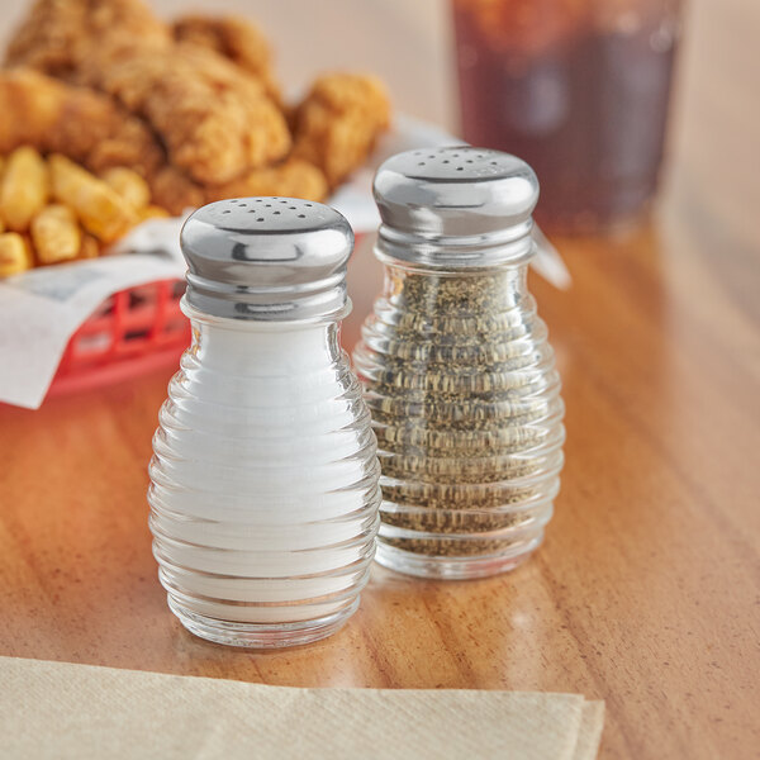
- Could you estimate how far the breaded chicken piece at column 194, row 107 is from the camera? Tell me briefly.
- Somewhere near 559 millimetres.
